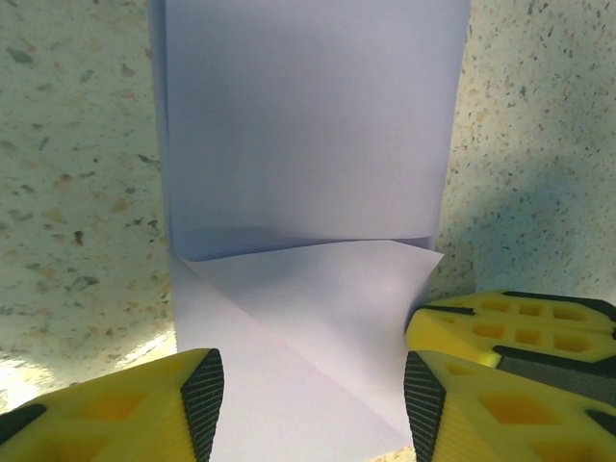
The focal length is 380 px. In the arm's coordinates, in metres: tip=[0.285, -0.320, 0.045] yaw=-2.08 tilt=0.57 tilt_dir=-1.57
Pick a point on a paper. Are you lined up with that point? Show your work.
Paper: at (304, 113)
Going straight down, the gripper lands at: (263, 317)
Error right in the picture: about 0.014 m
Error up in the picture: about 0.065 m
Picture right, in the arm's axes = (cos(yaw), sin(yaw)) = (cos(-2.08), sin(-2.08)) = (-0.487, -0.873)
Picture up, in the arm's axes = (-sin(yaw), cos(yaw)) = (0.873, -0.487)
Move = error right * picture right + error up * picture up = 0.014 * (-0.487, -0.873) + 0.065 * (0.873, -0.487) = (0.050, -0.044) m
Goal = tip + move = (0.285, -0.320) + (0.050, -0.044) = (0.335, -0.364) m
Distance to move = sqrt(0.050^2 + (-0.044)^2) = 0.067 m
Lined up (within 0.02 m)? 0.067 >= 0.02, so no
